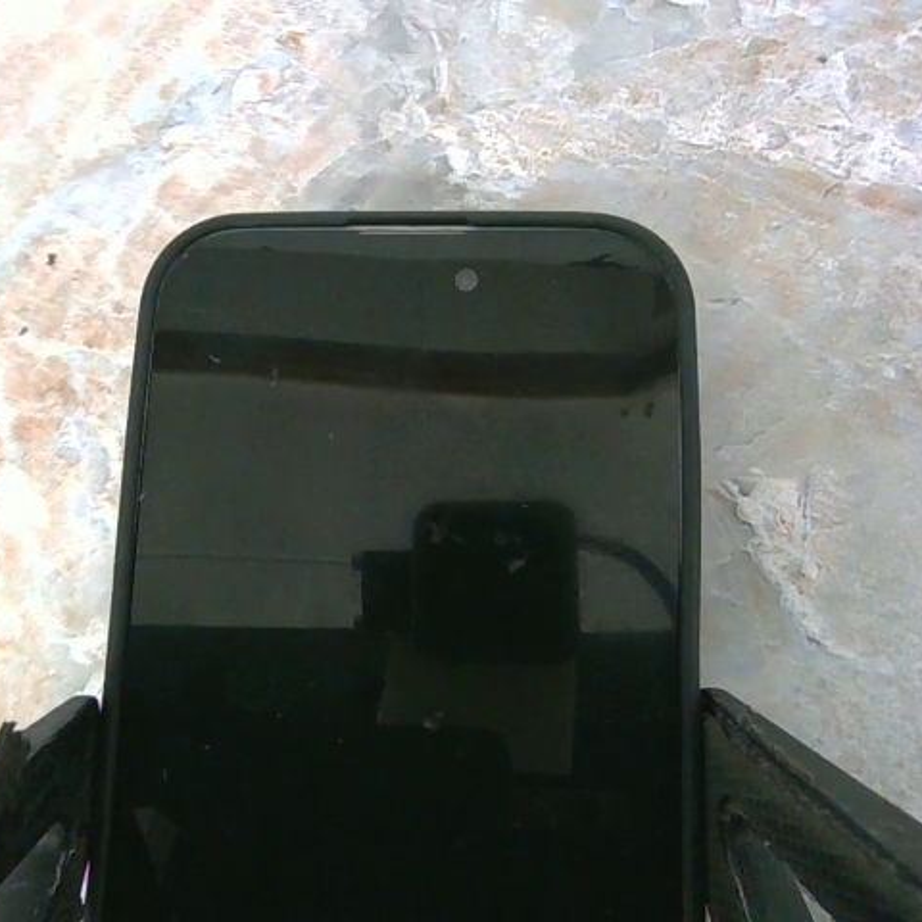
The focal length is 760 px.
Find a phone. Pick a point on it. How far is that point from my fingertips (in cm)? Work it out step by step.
Where the fingertips would meet: pixel (398, 736), depth ≈ 9.5 cm
Phone: pixel (404, 519), depth ≈ 9.3 cm
Ahead = object depth - fingertip depth = 9.3 - 9.5 = -0.2 cm
Right of the fingertips ≈ 0.1 cm
Down from the fingertips ≈ -2.8 cm
Straight-line distance = √(ahead² + right² + down²) = √((-0.2)² + 0.1² + (-2.8)²) = 2.8 cm
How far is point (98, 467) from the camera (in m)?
0.13
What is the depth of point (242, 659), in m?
0.09
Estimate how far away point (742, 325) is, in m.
0.11
